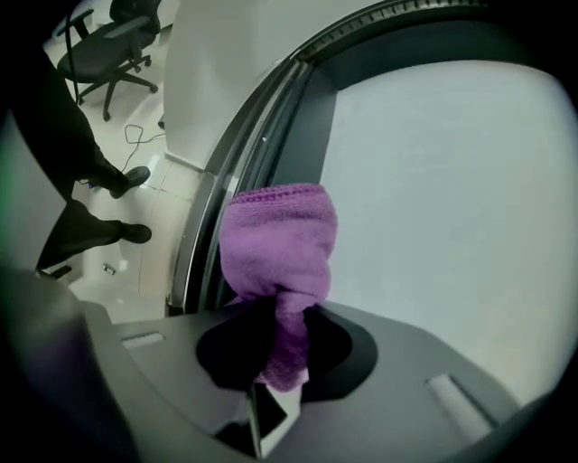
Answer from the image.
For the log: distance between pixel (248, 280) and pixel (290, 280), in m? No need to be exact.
0.03 m

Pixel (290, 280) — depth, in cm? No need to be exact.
9 cm

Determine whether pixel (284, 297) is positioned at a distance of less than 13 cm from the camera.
Yes

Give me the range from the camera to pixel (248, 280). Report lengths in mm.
97 mm

